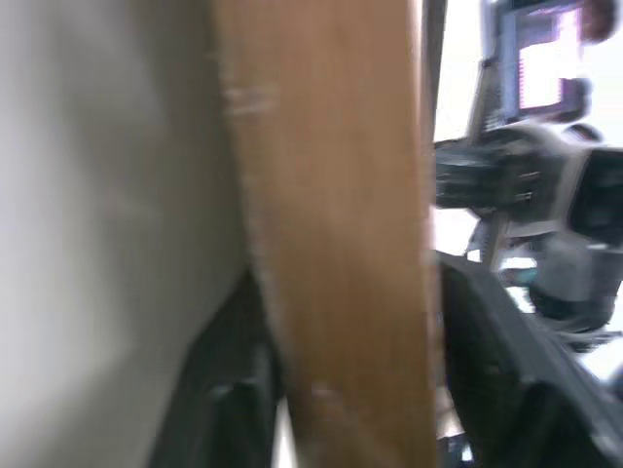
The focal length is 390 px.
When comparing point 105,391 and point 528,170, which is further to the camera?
point 528,170

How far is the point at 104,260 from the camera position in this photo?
0.231ft

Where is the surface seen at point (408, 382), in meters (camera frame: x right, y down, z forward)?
(0.016, 0.024, 0.063)

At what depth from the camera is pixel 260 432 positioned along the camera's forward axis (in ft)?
0.20

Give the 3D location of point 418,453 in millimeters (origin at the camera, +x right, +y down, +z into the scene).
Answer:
(18, 38, 66)

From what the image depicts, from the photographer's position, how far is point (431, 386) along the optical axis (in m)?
0.06

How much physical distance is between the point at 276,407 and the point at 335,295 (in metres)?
0.02

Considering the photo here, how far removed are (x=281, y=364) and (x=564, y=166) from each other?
18.6 centimetres

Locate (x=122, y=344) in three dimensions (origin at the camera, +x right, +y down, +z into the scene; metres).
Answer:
(-0.036, 0.021, 0.072)

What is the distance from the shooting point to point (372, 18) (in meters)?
0.05

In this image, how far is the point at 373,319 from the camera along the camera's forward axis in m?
0.06

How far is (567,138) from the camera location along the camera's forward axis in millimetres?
192

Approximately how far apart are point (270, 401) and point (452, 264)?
4.1 cm

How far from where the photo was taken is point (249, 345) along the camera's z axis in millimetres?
60

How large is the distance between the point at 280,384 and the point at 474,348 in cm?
3.3

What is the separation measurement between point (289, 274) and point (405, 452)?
38mm

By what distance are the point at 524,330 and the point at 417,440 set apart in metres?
0.03

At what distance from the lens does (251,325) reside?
0.06m

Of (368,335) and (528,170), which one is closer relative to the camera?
(368,335)

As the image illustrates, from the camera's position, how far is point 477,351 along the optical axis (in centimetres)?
6.2
